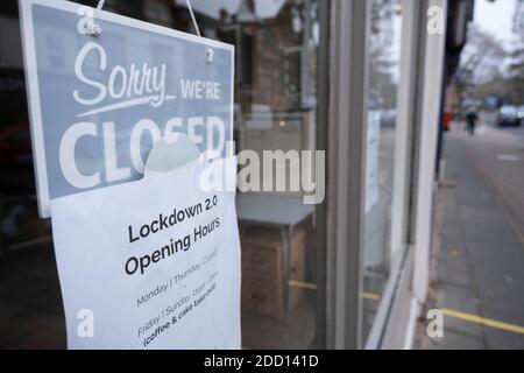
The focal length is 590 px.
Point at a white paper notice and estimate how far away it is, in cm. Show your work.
Location: (149, 264)
Endpoints: (58, 271), (238, 257)
Size in pixels = √((238 - 58)² + (271 - 257)²) = 181 px
True size ≈ 19.5 cm
Distance from the camera = focal length × true size / size in pixels = 590 × 19.5 / 181 = 63.6 cm
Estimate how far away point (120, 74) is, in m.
0.60
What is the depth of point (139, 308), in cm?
62.9
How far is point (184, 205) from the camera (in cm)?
66.8
